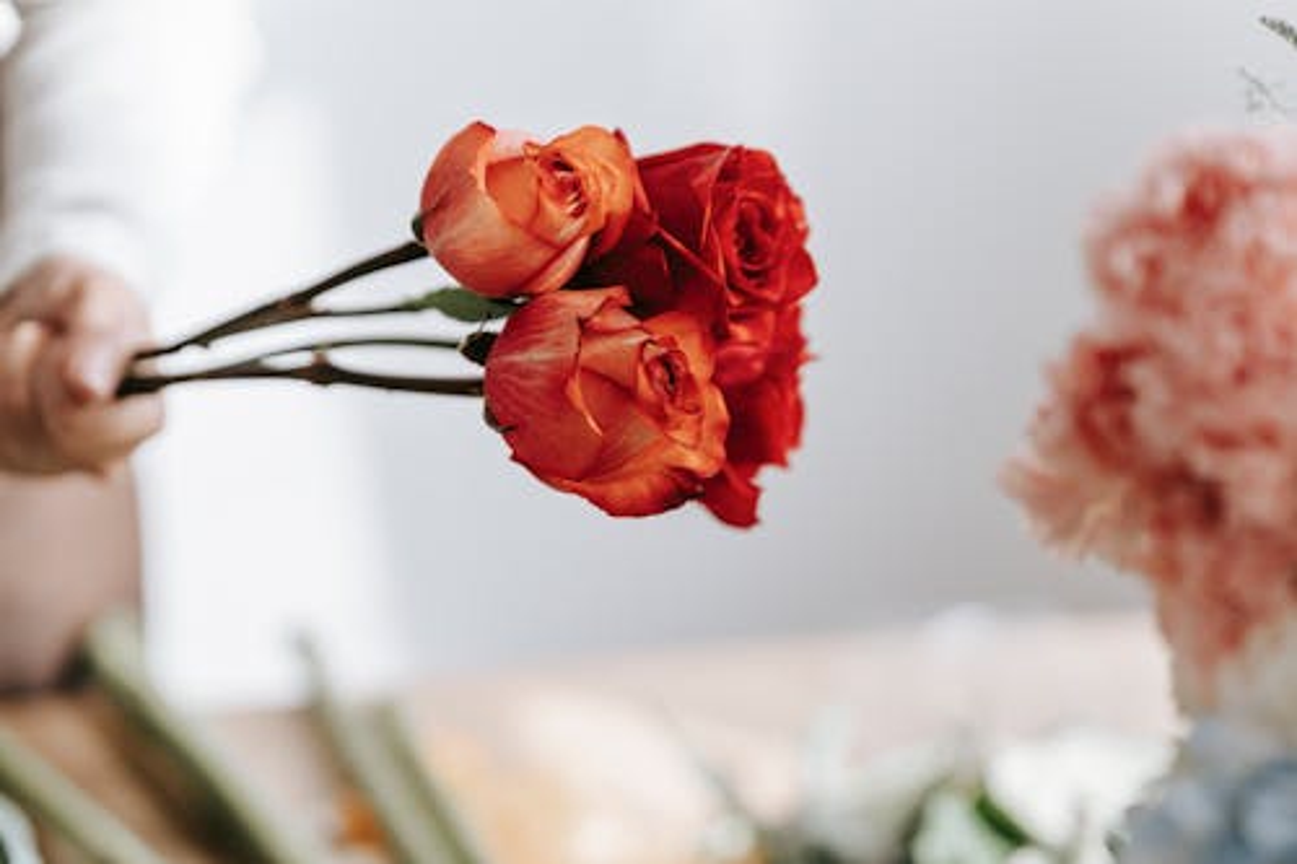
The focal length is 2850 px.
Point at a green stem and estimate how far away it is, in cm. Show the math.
Pixel: (317, 369)
Edge pixels: (120, 385), (478, 377)
Size in pixels = sqrt((478 - 120)^2 + (385 - 377)^2) = 358 px
True size: about 11.2 cm
Depth = focal length * true size / size in pixels = 2850 * 11.2 / 358 = 89.2 cm
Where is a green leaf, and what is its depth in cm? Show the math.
Pixel: (463, 304)
Edge pixels: (405, 304), (514, 310)
Size in pixels = sqrt((514 - 405)^2 + (310 - 304)^2) = 109 px
True size: about 3.4 cm
Depth = focal length * true size / size in pixels = 2850 * 3.4 / 109 = 88.9 cm
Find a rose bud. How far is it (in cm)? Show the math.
Pixel: (608, 400)
Edge pixels: (501, 333), (717, 470)
Size in pixels = sqrt((717 - 501)^2 + (470 - 333)^2) = 256 px
True size: about 7.5 cm
Depth = focal length * true size / size in pixels = 2850 * 7.5 / 256 = 83.5 cm
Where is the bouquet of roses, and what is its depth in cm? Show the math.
Pixel: (590, 315)
Edge pixels: (149, 351), (802, 336)
Size in pixels = sqrt((802 - 149)^2 + (351 - 336)^2) = 653 px
True size: about 19.6 cm
Depth = focal length * true size / size in pixels = 2850 * 19.6 / 653 = 85.5 cm
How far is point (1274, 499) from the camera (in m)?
0.972
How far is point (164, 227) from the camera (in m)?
1.154
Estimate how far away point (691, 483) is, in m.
0.864
